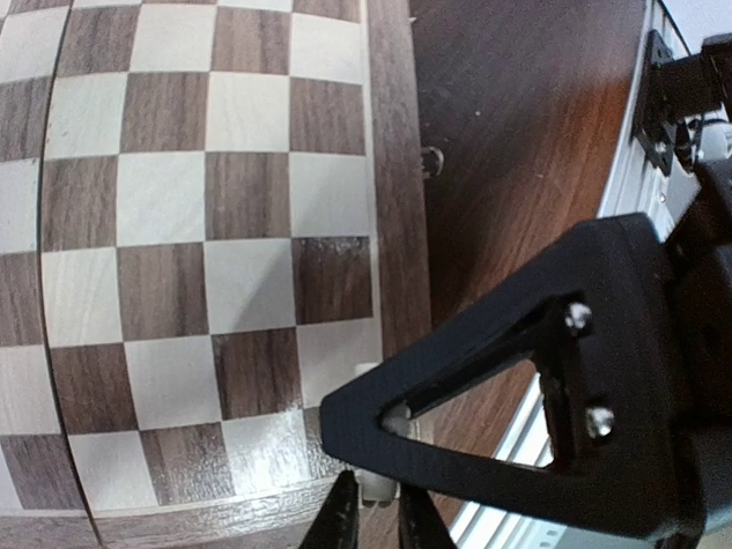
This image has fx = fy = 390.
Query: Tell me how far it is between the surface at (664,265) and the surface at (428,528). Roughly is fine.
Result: 7 centimeters
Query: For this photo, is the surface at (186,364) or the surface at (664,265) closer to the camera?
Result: the surface at (664,265)
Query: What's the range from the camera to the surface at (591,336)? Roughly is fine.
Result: 6 centimeters
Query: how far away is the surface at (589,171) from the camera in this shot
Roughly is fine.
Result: 24 centimeters
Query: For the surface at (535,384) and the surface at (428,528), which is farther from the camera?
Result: the surface at (535,384)
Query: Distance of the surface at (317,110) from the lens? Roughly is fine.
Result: 14 centimeters
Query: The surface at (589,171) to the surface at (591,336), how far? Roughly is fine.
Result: 23 centimeters
